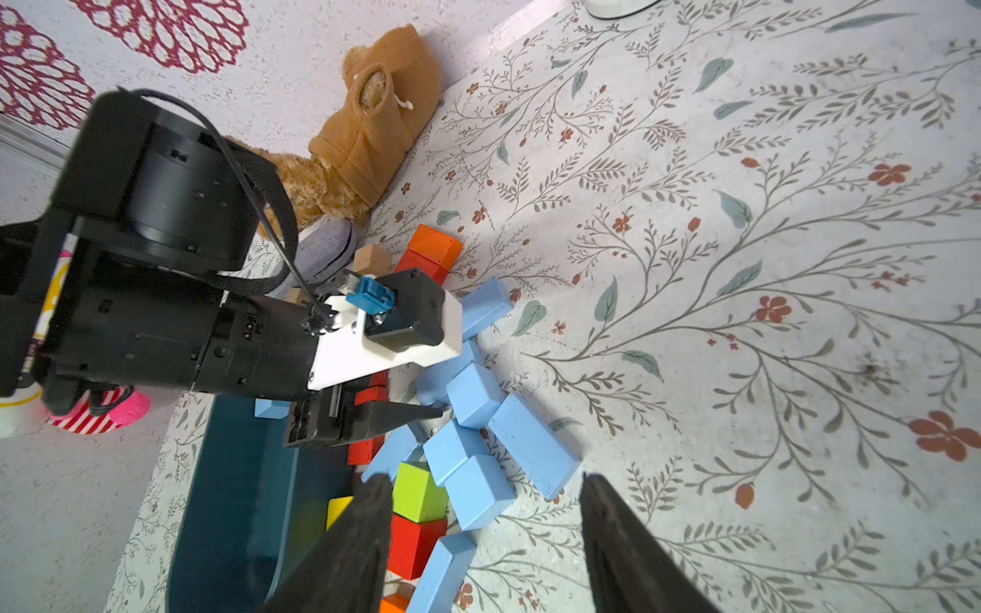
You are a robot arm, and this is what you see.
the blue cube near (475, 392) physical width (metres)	0.04
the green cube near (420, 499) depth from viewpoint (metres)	0.24
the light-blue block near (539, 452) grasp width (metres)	0.03
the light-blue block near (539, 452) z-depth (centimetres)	22
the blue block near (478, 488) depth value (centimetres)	22
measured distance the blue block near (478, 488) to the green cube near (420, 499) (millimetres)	48
